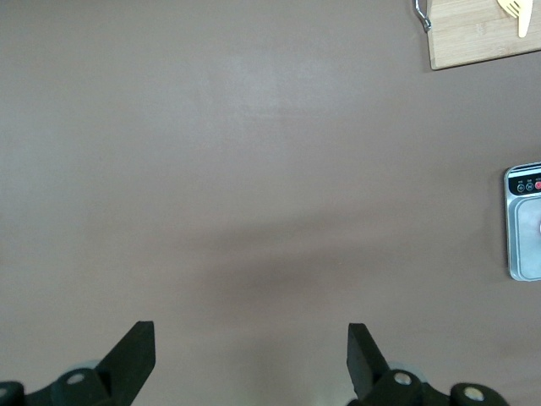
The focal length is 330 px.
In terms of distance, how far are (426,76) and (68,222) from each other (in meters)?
0.659

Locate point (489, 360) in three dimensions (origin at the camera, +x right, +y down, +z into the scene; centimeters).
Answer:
(40.8, 29.1, 61.4)

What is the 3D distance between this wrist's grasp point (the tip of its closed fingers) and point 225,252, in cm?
42.5

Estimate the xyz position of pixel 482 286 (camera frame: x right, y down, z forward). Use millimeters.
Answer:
(379, 144, 589)

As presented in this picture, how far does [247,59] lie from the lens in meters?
0.527

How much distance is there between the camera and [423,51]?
523 millimetres

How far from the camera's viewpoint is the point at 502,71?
1.730 feet

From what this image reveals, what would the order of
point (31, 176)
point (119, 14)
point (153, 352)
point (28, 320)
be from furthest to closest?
point (28, 320) → point (31, 176) → point (119, 14) → point (153, 352)

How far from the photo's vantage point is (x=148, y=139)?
54.9cm

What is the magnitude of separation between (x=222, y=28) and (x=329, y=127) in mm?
233

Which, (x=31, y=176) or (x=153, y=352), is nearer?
(x=153, y=352)

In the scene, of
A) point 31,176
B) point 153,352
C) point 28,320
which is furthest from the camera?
point 28,320

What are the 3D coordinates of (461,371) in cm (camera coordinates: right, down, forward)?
(36.0, 31.4, 61.8)

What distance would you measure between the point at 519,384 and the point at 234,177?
66.5 cm

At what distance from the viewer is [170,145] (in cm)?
55.1

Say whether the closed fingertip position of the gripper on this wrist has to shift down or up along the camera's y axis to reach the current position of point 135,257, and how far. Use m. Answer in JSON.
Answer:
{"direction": "down", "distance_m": 0.029}

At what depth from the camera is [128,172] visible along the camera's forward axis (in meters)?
0.559

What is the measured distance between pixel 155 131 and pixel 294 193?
25.7 centimetres

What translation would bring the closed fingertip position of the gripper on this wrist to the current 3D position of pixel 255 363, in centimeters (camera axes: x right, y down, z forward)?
(-2.3, 23.5, 45.4)

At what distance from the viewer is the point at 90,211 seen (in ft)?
1.873

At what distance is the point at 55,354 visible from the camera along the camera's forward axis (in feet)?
2.029

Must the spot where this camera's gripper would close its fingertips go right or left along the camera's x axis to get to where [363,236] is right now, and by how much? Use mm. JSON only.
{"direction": "right", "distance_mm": 168}

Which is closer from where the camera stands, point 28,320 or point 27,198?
point 27,198

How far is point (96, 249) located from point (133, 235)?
0.244 feet

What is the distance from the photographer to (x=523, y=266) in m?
0.550
